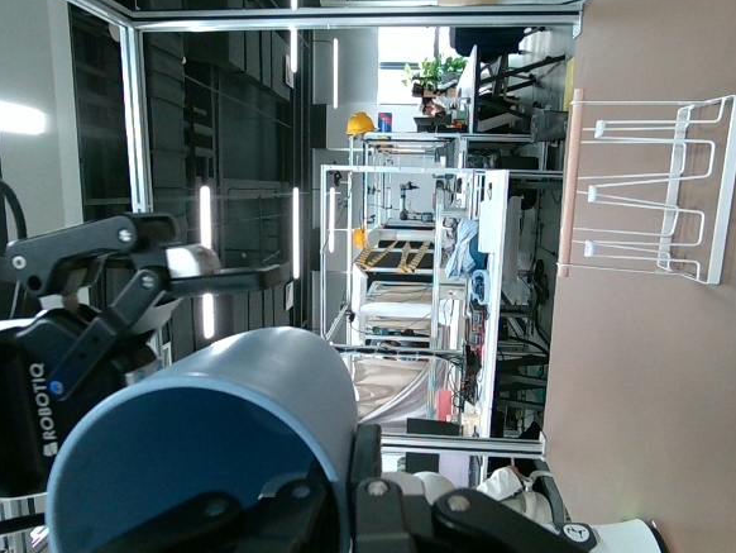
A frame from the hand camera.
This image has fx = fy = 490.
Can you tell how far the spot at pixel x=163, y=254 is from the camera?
approx. 25.4 cm
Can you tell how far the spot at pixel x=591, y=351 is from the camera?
approx. 106.6 cm
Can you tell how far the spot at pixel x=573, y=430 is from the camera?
approx. 118.2 cm
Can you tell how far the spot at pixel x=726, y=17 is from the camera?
approx. 59.2 cm
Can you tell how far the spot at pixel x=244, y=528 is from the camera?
approx. 10.9 cm
